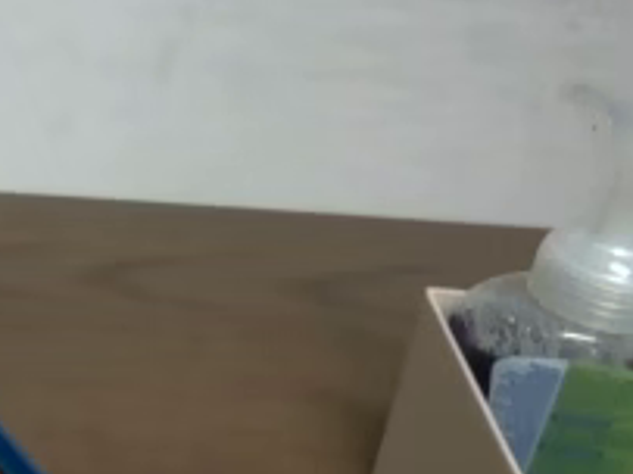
Input: I'm checking: the spot at pixel x=67, y=260 further than 100 cm from the camera?
Output: nope
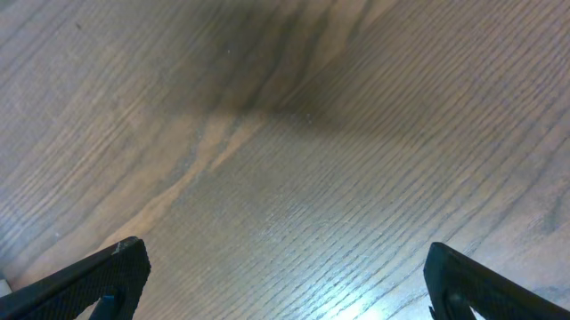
Input: I'm checking: the spot at pixel x=527, y=170 further than 40 cm from the camera?
Output: nope
